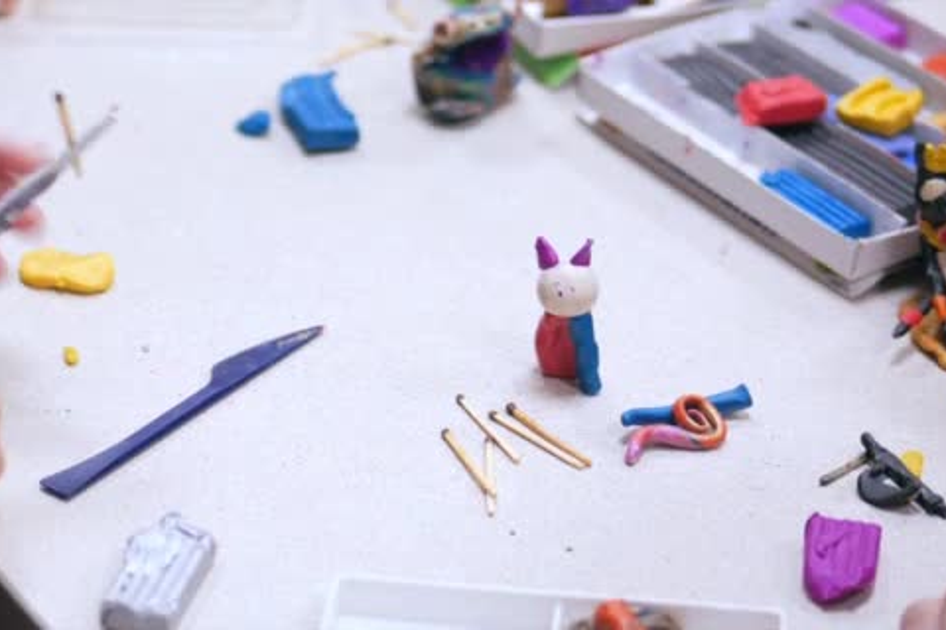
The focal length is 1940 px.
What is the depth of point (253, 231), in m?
0.76
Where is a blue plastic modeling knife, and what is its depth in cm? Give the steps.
Location: (180, 412)
Edge pixels: (52, 495), (322, 327)
Apparent size = √((322 − 52)² + (495 − 327)²) = 318 px
Physical size ≈ 10.9 cm
Depth = focal length × physical size ÷ apparent size = 1940 × 10.9 ÷ 318 = 66.5 cm
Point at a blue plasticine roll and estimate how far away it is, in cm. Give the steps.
Location: (665, 414)
Edge pixels: (623, 422), (749, 396)
Apparent size = √((749 − 623)² + (422 − 396)²) = 129 px
Physical size ≈ 4.5 cm
Depth = focal length × physical size ÷ apparent size = 1940 × 4.5 ÷ 129 = 67.7 cm
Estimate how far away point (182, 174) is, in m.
0.79
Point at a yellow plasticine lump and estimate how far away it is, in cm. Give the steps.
Location: (67, 272)
Edge pixels: (20, 268), (113, 274)
Apparent size = √((113 − 20)² + (274 − 268)²) = 93 px
Physical size ≈ 3.5 cm
Depth = focal length × physical size ÷ apparent size = 1940 × 3.5 ÷ 93 = 73.0 cm
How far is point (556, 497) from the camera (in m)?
0.64
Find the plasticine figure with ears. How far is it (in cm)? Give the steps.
Location: (568, 317)
Edge pixels: (542, 237), (582, 392)
Apparent size = √((582 − 542)² + (392 − 237)²) = 160 px
Physical size ≈ 5.6 cm
Depth = focal length × physical size ÷ apparent size = 1940 × 5.6 ÷ 160 = 67.9 cm
